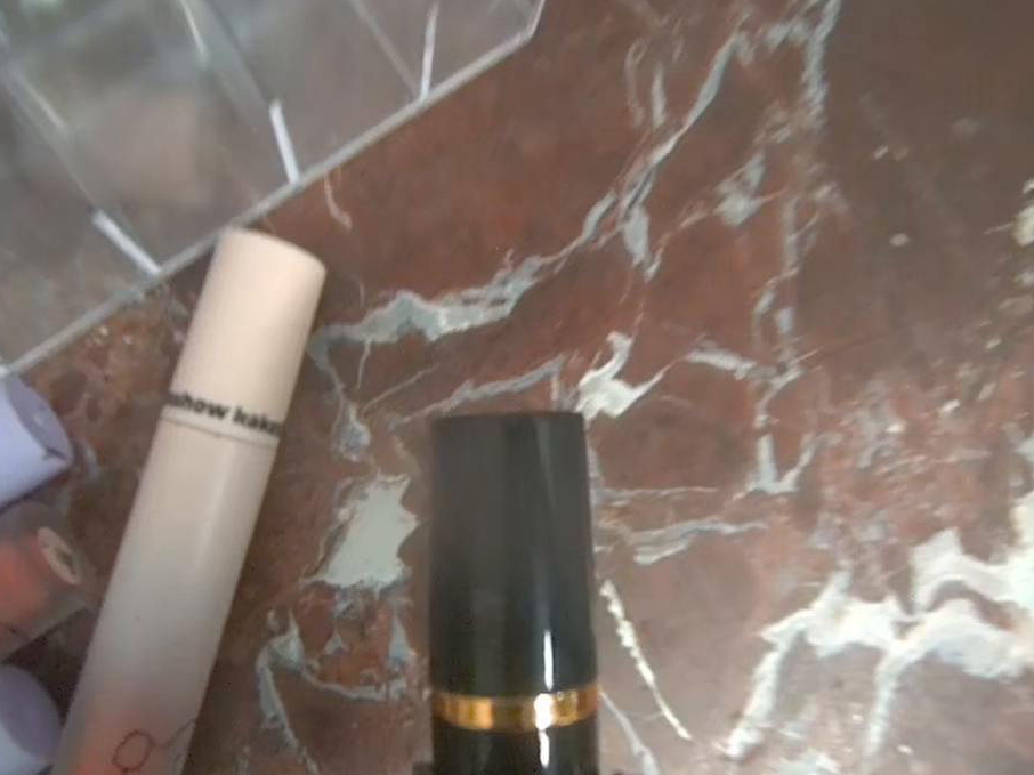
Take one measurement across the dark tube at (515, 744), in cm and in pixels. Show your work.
True span ≈ 1.8 cm
Opposite edges: (433, 746), (596, 743)
Span in pixels = √((596 − 433)² + (746 − 743)²) = 163 px
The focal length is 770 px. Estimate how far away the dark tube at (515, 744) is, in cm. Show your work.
Depth = focal length × true span ÷ span in pixels = 770 × 1.8 ÷ 163 = 8.5 cm
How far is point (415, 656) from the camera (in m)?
0.138
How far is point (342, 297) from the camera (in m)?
0.144
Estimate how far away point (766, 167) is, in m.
0.163
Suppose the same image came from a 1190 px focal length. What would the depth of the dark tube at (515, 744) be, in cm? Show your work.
Depth = focal length × true span ÷ span in pixels = 1190 × 1.8 ÷ 163 = 13.1 cm
